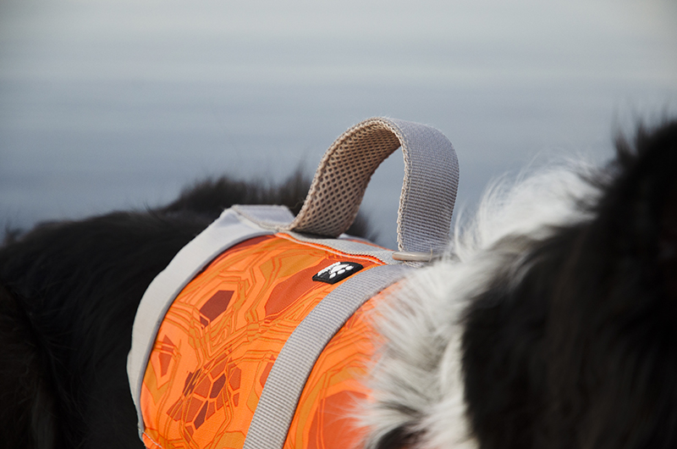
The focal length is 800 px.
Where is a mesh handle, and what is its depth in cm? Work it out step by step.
Location: (359, 170)
Edges: (310, 189), (457, 175)
Size in pixels = √((457 - 310)² + (189 - 175)²) = 148 px
Real size ≈ 11.3 cm
Depth = focal length × real size / size in pixels = 800 × 11.3 / 148 = 61.1 cm
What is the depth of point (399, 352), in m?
0.462
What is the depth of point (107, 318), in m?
0.657
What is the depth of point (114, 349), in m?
0.651
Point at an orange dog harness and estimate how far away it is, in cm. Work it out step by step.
Location: (277, 312)
Edges: (156, 446), (440, 134)
Size in pixels = √((440 - 156)² + (446 - 134)²) = 422 px
Real size ≈ 30.3 cm
Depth = focal length × real size / size in pixels = 800 × 30.3 / 422 = 57.4 cm
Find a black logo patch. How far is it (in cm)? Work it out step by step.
Location: (337, 272)
Edges: (312, 279), (361, 265)
Size in pixels = √((361 - 312)² + (279 - 265)²) = 51 px
Real size ≈ 3.6 cm
Depth = focal length × real size / size in pixels = 800 × 3.6 / 51 = 56.5 cm
